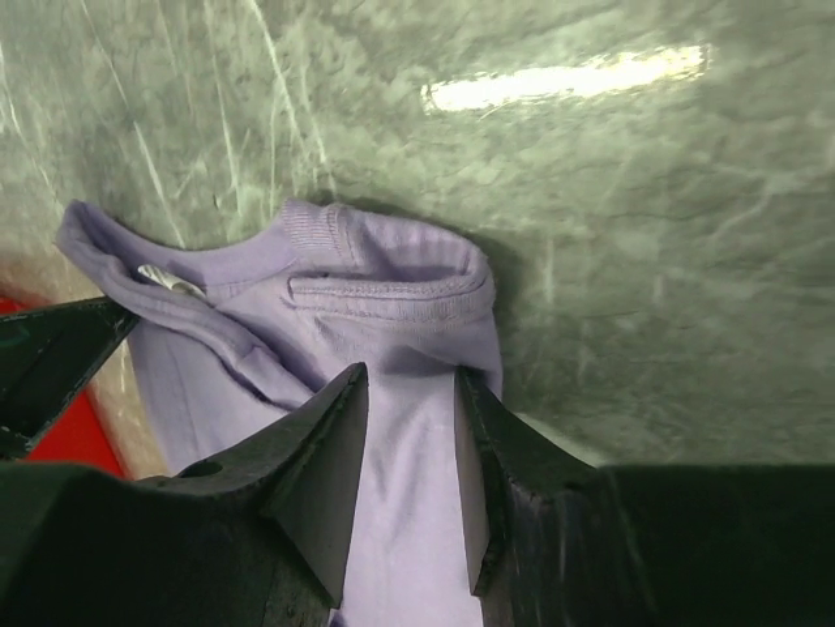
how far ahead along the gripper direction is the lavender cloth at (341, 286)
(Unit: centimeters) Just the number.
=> 2.2
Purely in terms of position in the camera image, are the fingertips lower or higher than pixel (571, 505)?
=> higher
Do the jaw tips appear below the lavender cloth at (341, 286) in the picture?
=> yes
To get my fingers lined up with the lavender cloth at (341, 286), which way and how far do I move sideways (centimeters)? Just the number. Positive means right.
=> -2.1
